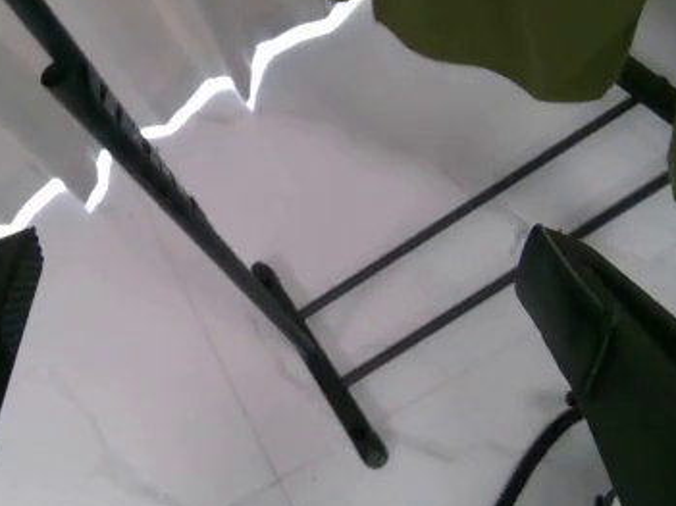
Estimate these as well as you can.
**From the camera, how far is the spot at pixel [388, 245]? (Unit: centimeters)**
I'd estimate 114 cm.

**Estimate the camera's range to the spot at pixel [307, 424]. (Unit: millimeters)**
Roughly 1035 mm from the viewpoint.

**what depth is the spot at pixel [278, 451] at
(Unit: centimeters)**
That's 102 cm.

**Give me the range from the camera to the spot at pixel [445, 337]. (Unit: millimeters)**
Around 1058 mm.

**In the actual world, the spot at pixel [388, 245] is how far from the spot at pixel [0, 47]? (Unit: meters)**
Approximately 0.78 m.

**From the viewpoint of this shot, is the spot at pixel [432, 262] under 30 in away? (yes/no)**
no

